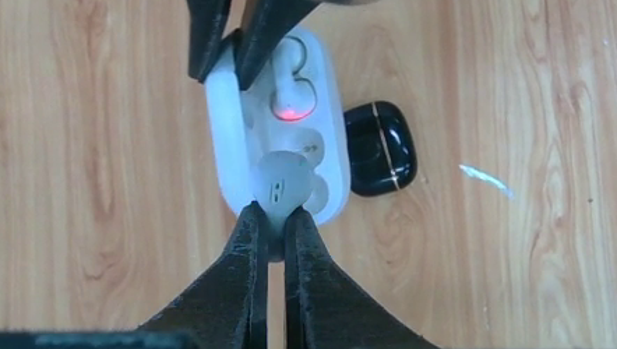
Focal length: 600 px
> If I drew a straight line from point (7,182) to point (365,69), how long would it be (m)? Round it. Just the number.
0.27
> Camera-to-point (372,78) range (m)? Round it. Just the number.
0.37
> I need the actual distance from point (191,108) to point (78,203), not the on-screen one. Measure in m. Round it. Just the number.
0.10
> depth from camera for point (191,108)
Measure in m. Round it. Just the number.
0.40
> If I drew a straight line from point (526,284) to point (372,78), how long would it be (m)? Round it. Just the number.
0.15
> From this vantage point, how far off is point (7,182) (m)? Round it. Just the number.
0.43
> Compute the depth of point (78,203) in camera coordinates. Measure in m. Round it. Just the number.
0.41
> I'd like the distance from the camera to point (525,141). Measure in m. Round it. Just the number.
0.35
